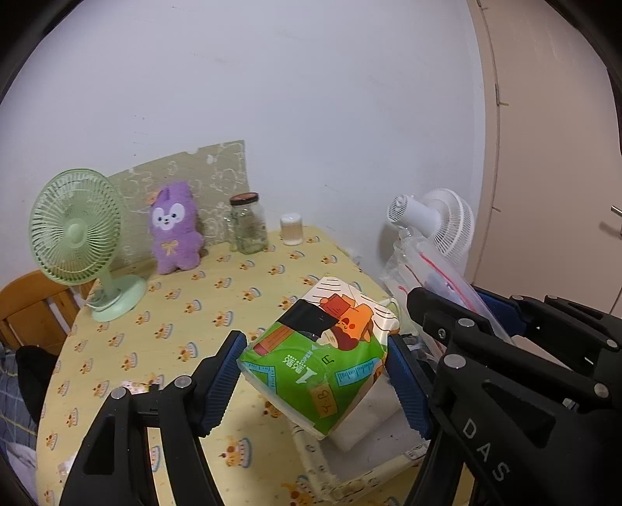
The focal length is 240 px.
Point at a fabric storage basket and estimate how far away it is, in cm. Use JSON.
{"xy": [350, 473], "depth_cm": 16.8}
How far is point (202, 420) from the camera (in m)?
0.06
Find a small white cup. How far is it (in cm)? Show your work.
Pixel: (292, 230)
Edges: (291, 213), (291, 245)
Apparent size = 245 - 213 = 32 px
True size ~ 8.3 cm
Distance from the camera = focal length * true size / apparent size = 240 * 8.3 / 32 = 62.3 cm
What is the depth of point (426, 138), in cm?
72.3
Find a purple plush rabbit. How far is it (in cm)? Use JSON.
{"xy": [175, 232], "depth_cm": 49.5}
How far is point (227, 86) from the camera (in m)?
0.45
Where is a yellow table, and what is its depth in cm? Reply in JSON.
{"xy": [175, 311], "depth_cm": 40.3}
